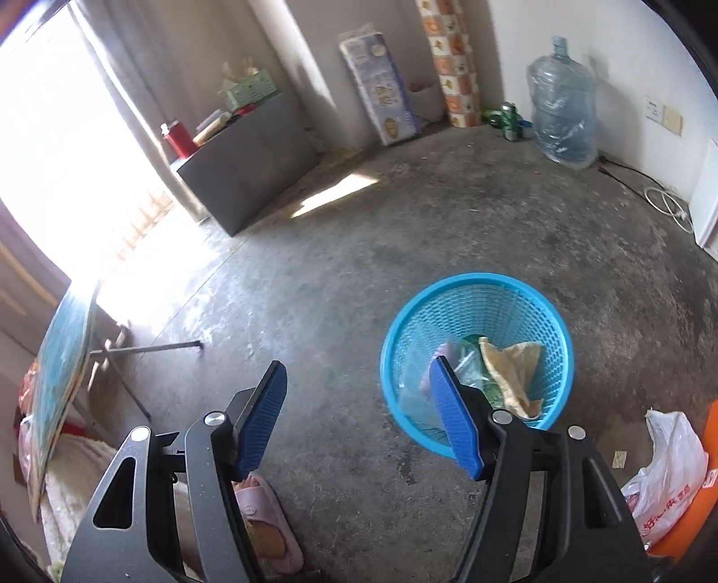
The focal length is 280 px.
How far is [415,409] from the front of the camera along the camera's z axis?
315 millimetres

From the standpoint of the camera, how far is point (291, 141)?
105.0cm

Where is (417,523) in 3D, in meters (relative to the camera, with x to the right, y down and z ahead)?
(0.111, 0.409, 0.363)

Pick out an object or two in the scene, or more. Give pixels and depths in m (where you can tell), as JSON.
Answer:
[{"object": "white plastic bag", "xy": [669, 467]}, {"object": "blue basket", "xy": [552, 314], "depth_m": 0.289}, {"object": "yellowish cloth", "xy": [512, 368]}, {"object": "concrete floor", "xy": [359, 251], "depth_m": 0.776}]

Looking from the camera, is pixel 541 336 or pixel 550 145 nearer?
pixel 541 336

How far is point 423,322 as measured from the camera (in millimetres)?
383

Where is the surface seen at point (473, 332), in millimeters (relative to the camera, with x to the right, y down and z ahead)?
(195, 60, 430)

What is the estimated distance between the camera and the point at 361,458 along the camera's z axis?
0.470 metres

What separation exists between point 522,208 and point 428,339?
56.3 centimetres

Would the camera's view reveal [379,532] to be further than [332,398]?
No

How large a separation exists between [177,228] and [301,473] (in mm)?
1699

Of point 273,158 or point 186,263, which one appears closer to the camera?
point 273,158

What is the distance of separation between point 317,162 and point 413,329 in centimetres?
109.2

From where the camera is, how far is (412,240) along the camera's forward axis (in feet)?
2.396

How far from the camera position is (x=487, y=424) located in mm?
72

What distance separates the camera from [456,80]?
32.92 inches

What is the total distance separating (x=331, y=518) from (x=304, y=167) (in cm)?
129.0

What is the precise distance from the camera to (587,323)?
1.438 feet
